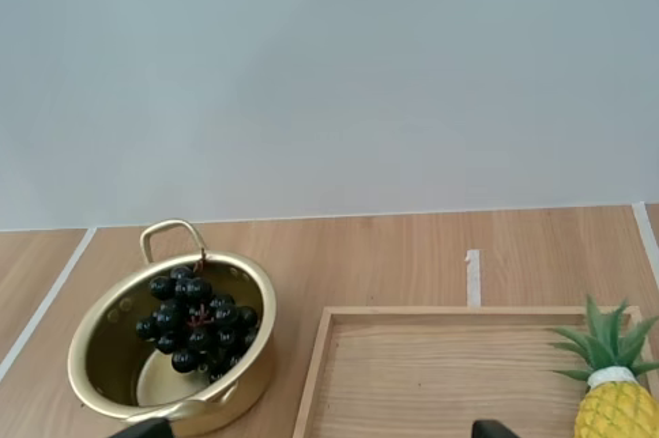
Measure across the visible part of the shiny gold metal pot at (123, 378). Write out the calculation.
True size: about 16.1 cm
Edge pixels: (105, 295), (264, 390)
Size in the image = sqrt((264 - 105)^2 + (390 - 295)^2) = 185 px
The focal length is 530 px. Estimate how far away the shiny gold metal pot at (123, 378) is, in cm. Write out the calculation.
Depth = focal length * true size / size in the image = 530 * 16.1 / 185 = 46.1 cm
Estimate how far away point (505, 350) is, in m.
0.427
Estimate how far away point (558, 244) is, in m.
0.507
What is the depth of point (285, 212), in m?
0.585
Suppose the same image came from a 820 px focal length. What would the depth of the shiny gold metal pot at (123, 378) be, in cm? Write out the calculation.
Depth = focal length * true size / size in the image = 820 * 16.1 / 185 = 71.4 cm
